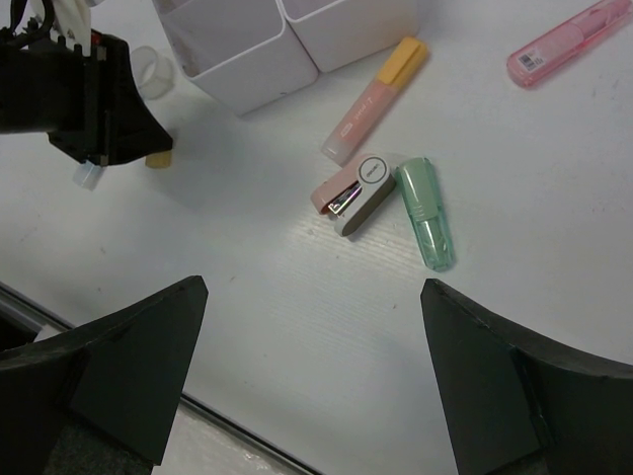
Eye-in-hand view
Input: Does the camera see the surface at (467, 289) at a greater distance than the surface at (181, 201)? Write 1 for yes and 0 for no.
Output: 0
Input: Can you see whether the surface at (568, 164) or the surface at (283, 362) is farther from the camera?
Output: The surface at (283, 362).
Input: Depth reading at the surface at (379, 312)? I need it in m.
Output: 0.300 m.
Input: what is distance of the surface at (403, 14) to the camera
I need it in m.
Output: 0.299 m.
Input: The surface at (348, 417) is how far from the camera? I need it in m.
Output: 0.296 m.
